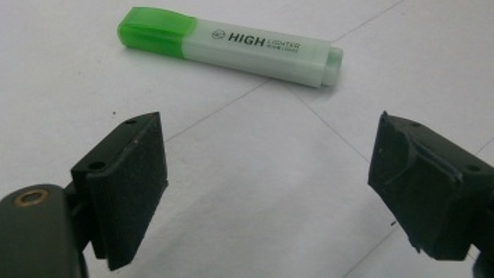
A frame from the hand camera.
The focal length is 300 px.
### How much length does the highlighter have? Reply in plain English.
At its longest, the highlighter measures roughly 4.7 inches.

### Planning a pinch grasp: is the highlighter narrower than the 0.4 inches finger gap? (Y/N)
N.

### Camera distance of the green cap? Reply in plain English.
The distance between the lens and the green cap is 6.3 inches.

